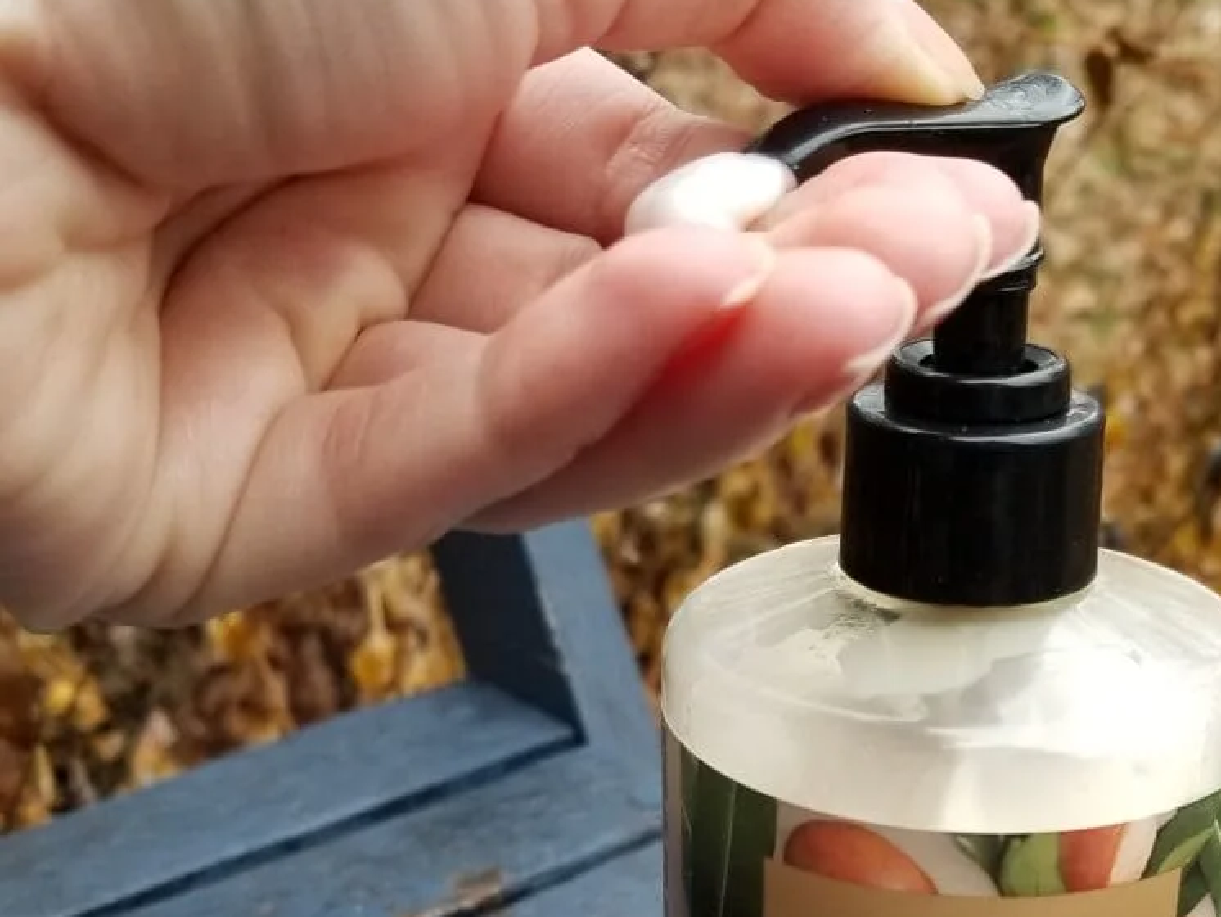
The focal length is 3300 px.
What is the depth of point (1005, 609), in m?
0.390
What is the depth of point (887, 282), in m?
0.353
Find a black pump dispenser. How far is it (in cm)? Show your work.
Position in the image: (964, 388)
Opposite edges: (940, 108), (984, 605)
Apparent span = √((984 − 940)² + (605 − 108)²) = 499 px
Physical span ≈ 5.8 cm
Distance = focal length × physical span ÷ apparent span = 3300 × 5.8 ÷ 499 = 38.4 cm
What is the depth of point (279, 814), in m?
0.634
